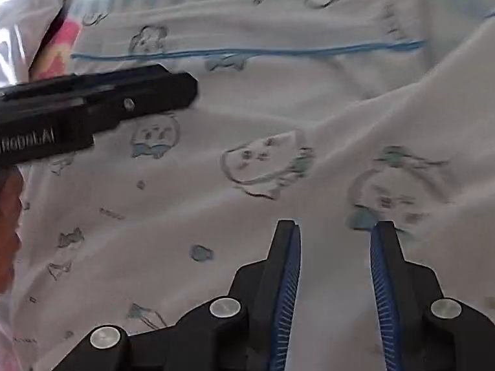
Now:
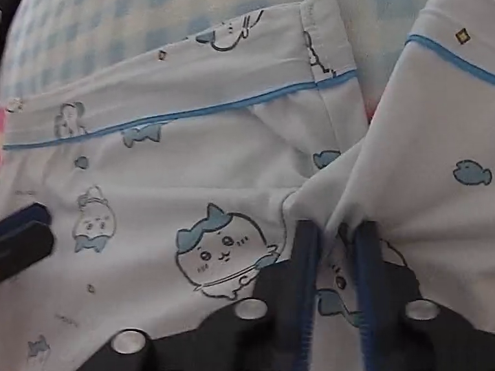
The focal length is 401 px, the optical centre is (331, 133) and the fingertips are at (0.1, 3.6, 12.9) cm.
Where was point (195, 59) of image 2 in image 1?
[288, 10]
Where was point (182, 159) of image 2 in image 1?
[257, 89]
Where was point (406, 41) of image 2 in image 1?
[483, 19]
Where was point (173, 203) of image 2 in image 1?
[240, 123]
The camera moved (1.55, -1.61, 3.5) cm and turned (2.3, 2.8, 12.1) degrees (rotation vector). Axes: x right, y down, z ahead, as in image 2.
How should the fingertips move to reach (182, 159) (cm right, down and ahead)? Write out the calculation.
Match in image 1: (257, 89)
Lens distortion: too large to triangulate
Estimated depth: about 15.7 cm
Right of the camera: about -6.1 cm
Down from the camera: about 1.1 cm
From the fingertips = (right, down, depth) - fingertips = (-6.1, 1.1, 15.7) - (0.1, 3.6, 12.9) = (-6.2, -2.5, 2.8) cm
If I closed now, would that point be between the fingertips? no
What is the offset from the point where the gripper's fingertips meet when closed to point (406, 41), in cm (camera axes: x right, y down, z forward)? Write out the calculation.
Match in image 1: (483, 19)
Lens distortion: too large to triangulate
Estimated depth: about 12.1 cm
Right of the camera = (x - centre x) * depth / focal length = (406 - 331) * 12.1 / 401 = 2.3 cm
Down from the camera = (y - centre y) * depth / focal length = (41 - 133) * 12.1 / 401 = -2.8 cm
From the fingertips = (right, down, depth) - fingertips = (2.3, -2.8, 12.1) - (0.1, 3.6, 12.9) = (2.2, -6.4, -0.8) cm
If I closed now, would that point be between the fingertips? no
